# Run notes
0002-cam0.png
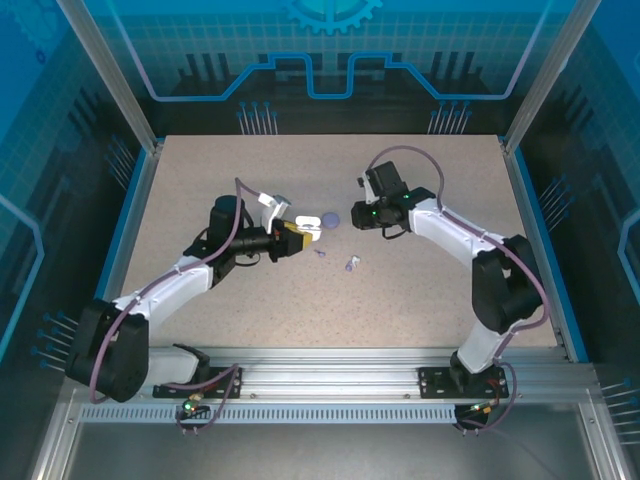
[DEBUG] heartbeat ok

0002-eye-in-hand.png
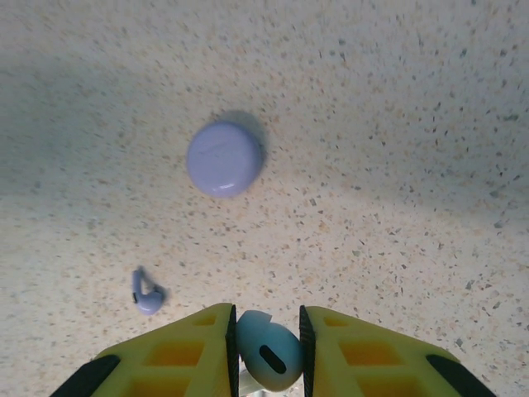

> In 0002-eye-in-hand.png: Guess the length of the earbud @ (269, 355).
It comes to about 20 mm.
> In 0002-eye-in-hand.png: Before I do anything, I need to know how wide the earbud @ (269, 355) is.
Looks like 14 mm.
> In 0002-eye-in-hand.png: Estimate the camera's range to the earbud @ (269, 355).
Its depth is about 79 mm.
